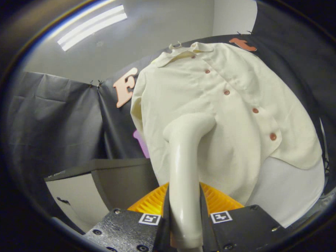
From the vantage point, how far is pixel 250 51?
0.59m

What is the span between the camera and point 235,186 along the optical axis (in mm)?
158

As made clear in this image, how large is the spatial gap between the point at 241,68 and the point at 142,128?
0.34 metres

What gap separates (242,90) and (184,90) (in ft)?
0.47

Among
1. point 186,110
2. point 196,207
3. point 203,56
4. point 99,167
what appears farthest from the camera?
point 203,56

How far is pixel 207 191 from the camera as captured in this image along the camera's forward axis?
0.10m

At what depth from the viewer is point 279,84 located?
196mm

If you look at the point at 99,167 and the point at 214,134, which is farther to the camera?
the point at 214,134

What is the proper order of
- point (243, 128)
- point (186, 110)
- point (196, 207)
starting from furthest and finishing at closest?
1. point (186, 110)
2. point (243, 128)
3. point (196, 207)

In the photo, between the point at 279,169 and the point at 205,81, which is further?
the point at 205,81

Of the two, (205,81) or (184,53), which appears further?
(184,53)

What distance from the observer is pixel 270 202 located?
4.48 inches

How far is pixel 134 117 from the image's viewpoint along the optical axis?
0.33 metres

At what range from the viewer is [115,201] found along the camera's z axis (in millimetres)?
121

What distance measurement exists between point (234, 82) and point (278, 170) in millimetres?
255

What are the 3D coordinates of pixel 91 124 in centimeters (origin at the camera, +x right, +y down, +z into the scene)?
(-56.8, -2.4, 75.4)

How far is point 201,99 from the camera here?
0.27 meters

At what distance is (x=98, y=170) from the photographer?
127 millimetres

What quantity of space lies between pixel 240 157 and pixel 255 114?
110 mm

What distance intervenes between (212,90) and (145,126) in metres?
0.19

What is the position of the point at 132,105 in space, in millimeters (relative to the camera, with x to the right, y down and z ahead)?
(-103, -69, 333)

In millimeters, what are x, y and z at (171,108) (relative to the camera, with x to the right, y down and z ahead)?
(8, -47, 283)

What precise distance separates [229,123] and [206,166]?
10.9 cm
